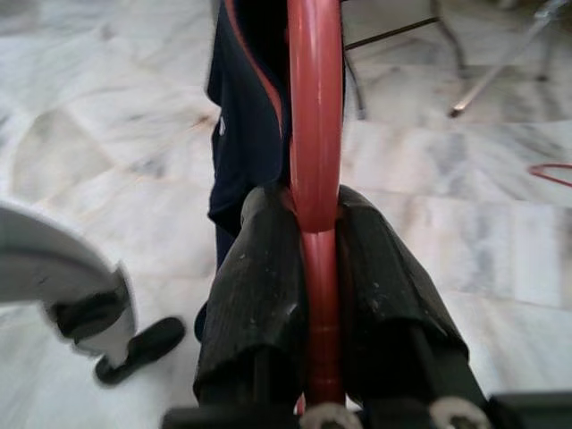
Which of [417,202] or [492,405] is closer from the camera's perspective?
[492,405]

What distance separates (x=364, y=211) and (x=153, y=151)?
109.8cm

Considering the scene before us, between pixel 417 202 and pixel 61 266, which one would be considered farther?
pixel 417 202

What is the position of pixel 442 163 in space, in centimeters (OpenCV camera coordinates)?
(46.9, -15.0, 108.9)

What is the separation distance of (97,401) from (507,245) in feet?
3.348

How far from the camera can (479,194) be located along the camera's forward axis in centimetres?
103.0

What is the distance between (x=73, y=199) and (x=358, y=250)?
1.088 meters

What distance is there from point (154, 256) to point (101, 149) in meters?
0.406

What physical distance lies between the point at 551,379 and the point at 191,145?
107.5 cm

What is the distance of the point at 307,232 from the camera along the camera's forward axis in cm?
7.2

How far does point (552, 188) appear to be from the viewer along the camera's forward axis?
105.1 centimetres

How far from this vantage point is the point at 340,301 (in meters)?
0.068

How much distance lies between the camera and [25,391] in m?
0.734

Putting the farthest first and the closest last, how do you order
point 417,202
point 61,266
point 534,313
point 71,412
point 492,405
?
point 417,202 → point 534,313 → point 71,412 → point 61,266 → point 492,405

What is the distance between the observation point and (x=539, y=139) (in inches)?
45.58

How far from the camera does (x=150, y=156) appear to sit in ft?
3.493

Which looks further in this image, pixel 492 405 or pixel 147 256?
pixel 147 256

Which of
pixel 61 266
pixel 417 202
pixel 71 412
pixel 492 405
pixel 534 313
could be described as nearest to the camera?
pixel 492 405

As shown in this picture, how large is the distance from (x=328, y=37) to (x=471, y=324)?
3.060 ft

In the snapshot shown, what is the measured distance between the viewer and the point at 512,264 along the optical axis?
0.918m

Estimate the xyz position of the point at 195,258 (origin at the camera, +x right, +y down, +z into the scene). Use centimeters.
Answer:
(-22.6, 11.3, 90.0)

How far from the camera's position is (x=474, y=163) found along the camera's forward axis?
1093 millimetres

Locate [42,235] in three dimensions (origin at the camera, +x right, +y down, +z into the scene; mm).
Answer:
(-223, 20, 330)
